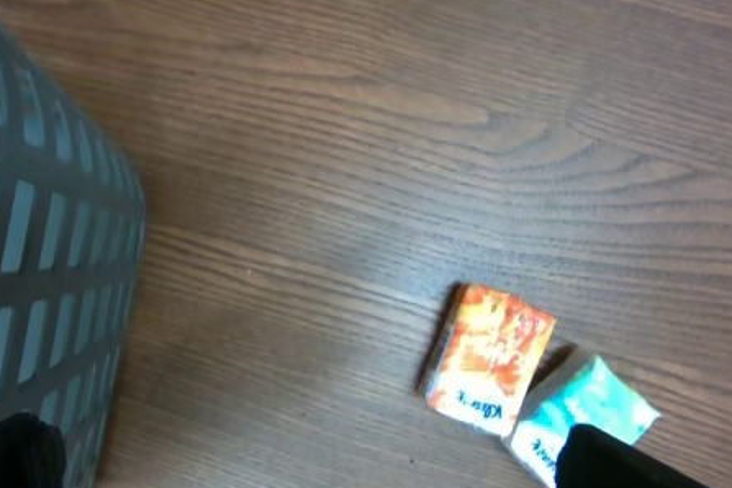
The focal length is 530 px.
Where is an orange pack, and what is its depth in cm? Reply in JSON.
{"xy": [497, 331], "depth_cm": 30.3}
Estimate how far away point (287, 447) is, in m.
0.33
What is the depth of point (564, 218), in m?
0.33
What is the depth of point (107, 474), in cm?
33.6
